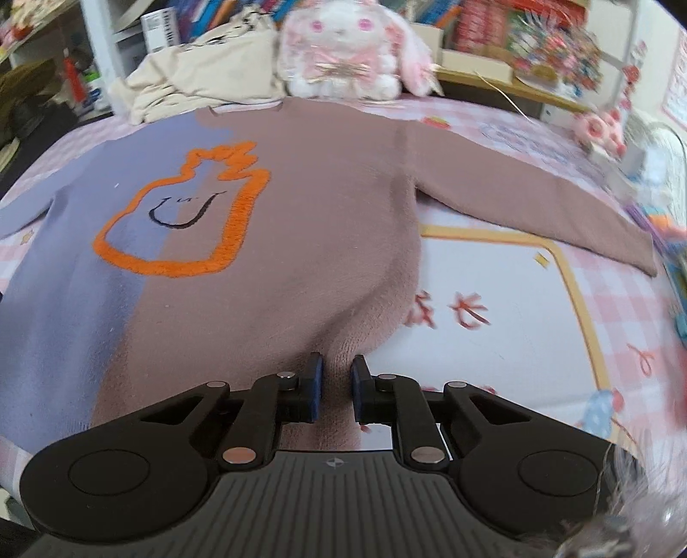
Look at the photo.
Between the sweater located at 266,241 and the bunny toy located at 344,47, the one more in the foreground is the sweater.
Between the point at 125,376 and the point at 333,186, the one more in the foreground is the point at 125,376.
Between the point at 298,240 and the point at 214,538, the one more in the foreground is the point at 214,538.
